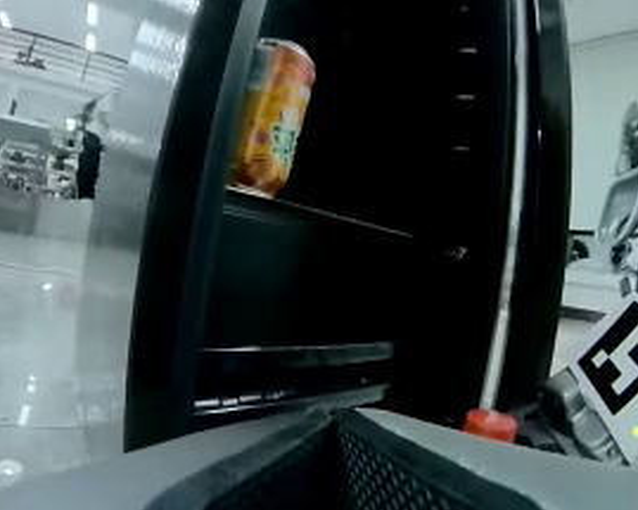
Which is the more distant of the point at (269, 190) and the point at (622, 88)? the point at (622, 88)
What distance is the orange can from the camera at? 0.7 feet
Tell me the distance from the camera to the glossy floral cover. I can't see the glossy floral cover here.
